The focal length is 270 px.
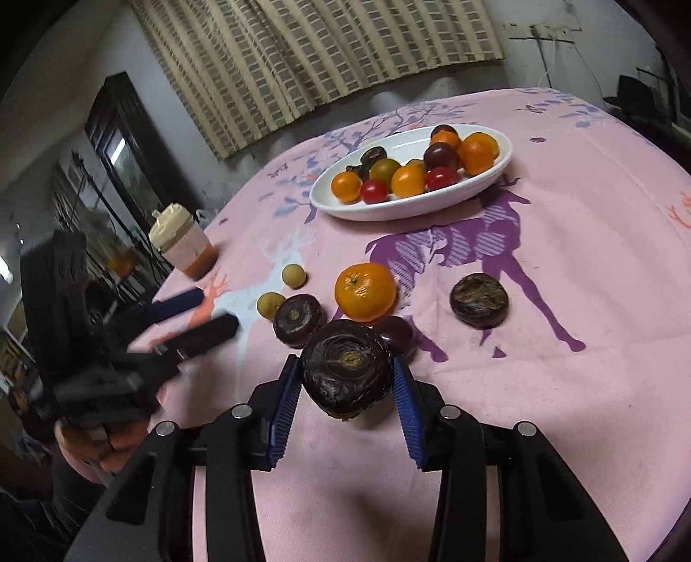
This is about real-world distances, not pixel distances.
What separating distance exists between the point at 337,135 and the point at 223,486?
0.742 m

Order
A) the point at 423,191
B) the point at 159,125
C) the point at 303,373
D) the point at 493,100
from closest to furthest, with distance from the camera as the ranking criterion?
1. the point at 303,373
2. the point at 423,191
3. the point at 493,100
4. the point at 159,125

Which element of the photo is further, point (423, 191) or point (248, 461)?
point (423, 191)

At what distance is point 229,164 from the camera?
4.135 ft

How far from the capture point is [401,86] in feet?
2.691

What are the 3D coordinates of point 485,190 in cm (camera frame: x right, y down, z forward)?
(13.9, -10.4, 22.6)

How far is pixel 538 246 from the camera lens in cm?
15.8

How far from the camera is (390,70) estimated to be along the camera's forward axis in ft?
2.356

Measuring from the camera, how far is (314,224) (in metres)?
0.323

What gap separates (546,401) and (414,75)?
116.1 centimetres

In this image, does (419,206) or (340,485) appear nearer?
(340,485)

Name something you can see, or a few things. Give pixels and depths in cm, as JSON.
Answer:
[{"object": "mandarin", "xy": [365, 292], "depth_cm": 17.0}, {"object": "pink deer-print cloth", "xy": [562, 260], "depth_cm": 14.1}, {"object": "white oval plate", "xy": [432, 208], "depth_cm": 21.0}, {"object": "dark wrinkled round fruit", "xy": [348, 372], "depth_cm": 10.7}, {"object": "small dark plum", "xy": [397, 333], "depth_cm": 14.5}]

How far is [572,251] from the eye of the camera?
0.140 meters

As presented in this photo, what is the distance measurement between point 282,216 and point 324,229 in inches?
5.19

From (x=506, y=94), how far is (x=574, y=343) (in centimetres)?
66.1

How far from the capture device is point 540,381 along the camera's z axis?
0.105 meters

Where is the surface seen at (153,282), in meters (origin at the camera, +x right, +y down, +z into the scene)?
(-2.009, -0.131, 2.227)

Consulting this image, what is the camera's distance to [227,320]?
14.1 centimetres
